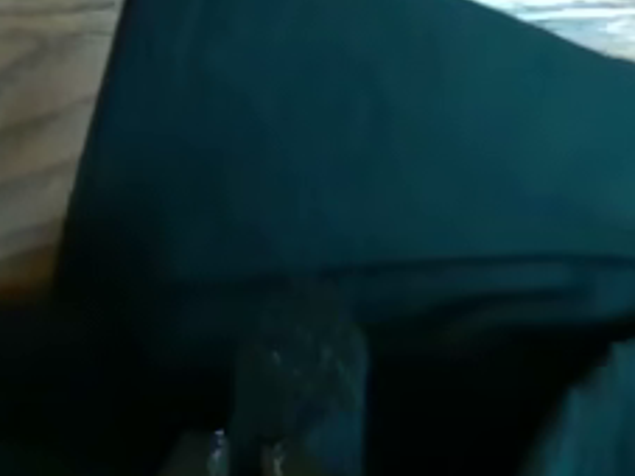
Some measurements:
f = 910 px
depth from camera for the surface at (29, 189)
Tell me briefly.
About 240 mm.

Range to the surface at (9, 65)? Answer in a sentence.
The camera is 231 mm from the surface at (9, 65).

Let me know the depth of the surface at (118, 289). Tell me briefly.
249 mm from the camera.

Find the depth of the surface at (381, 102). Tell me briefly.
Looks like 244 mm.

